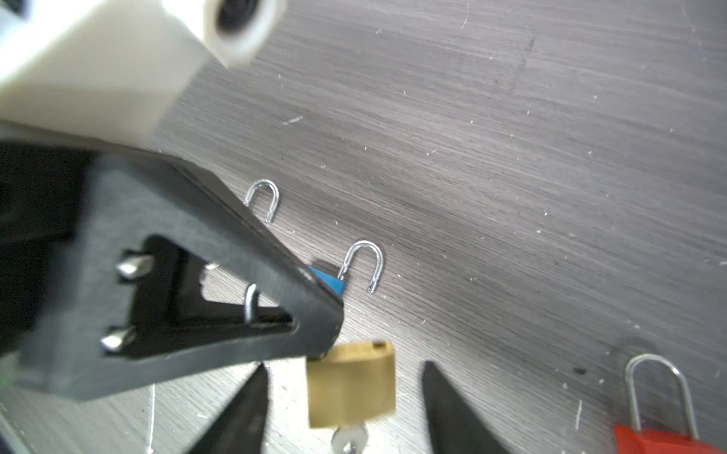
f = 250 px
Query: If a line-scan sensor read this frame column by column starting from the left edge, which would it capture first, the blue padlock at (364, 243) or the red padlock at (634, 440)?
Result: The blue padlock.
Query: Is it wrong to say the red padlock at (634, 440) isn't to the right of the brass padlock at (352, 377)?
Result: Yes.
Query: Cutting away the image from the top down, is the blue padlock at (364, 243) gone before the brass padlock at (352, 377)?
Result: Yes.
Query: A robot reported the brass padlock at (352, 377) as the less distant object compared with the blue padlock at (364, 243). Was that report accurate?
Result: Yes.
